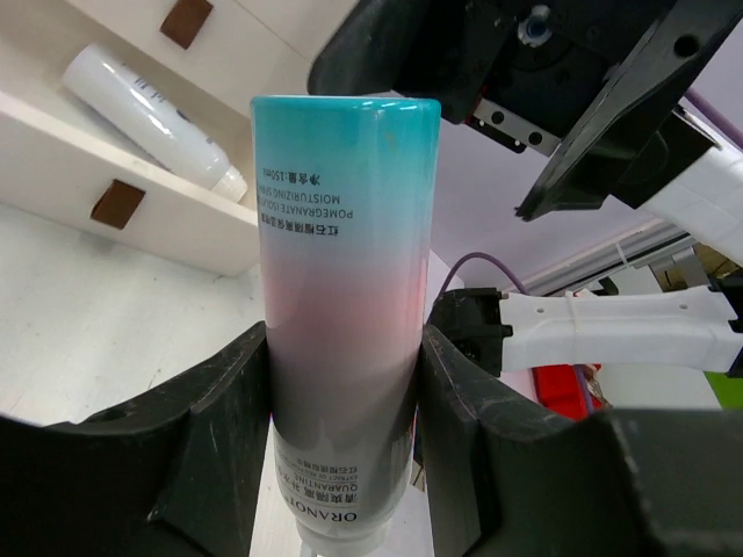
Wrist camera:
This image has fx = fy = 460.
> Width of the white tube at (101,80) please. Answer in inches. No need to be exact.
2
